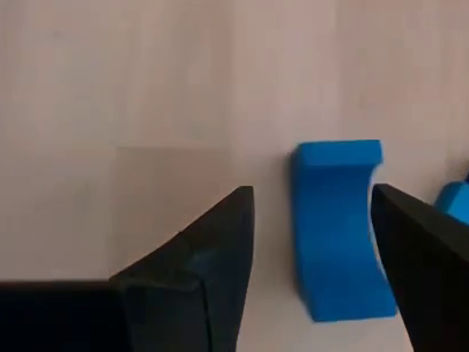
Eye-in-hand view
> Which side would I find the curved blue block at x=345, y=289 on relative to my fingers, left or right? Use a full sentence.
To line up with the curved blue block at x=345, y=289, the gripper must shift right.
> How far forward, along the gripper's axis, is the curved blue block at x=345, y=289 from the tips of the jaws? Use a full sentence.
The fingertips would draw level with the curved blue block at x=345, y=289 after a forward move of 16mm.
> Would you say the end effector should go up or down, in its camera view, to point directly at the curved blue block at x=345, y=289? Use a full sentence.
Judging by the wrist camera, the tool tip reaches alignment with the curved blue block at x=345, y=289 by moving down.
